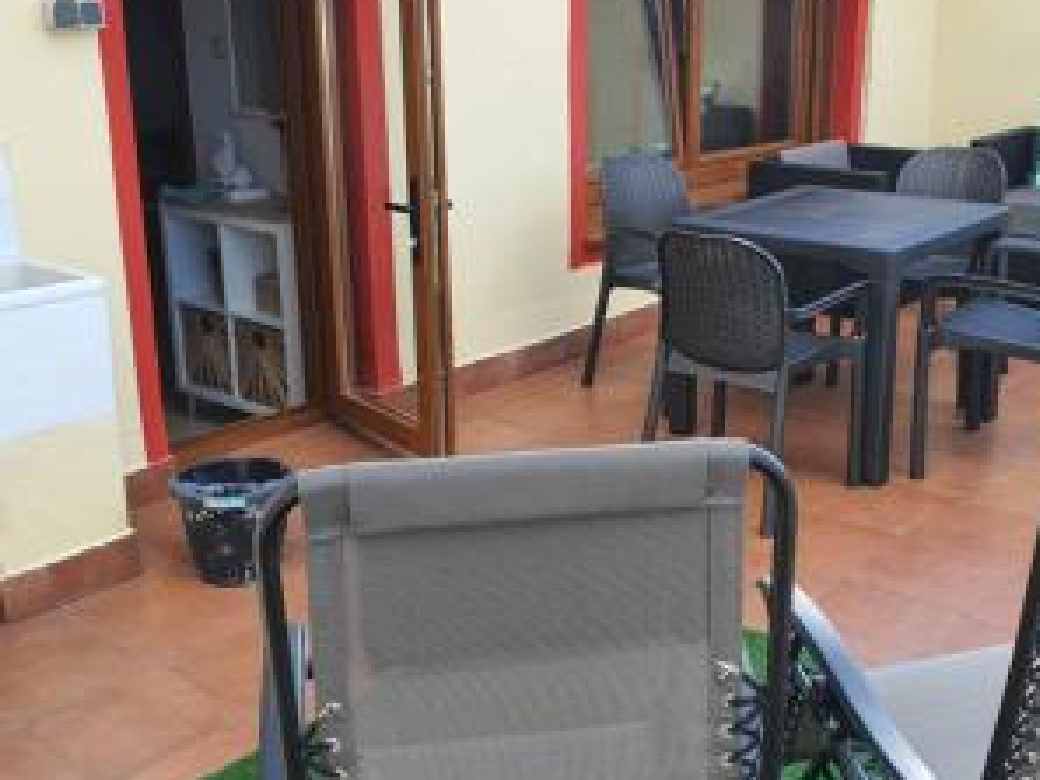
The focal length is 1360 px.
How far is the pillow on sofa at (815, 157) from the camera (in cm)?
664.1
